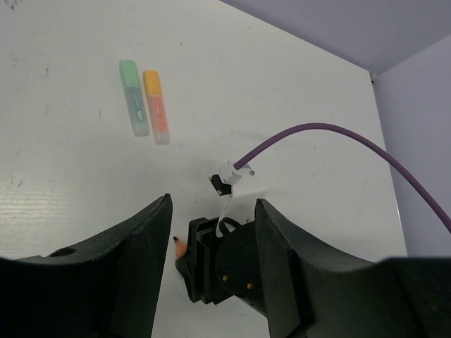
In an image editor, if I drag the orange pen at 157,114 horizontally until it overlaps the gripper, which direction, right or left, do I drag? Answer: right
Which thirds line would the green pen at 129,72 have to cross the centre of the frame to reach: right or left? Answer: right
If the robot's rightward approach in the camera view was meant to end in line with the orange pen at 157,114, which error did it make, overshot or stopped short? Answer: overshot
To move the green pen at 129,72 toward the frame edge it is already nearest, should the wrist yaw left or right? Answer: right
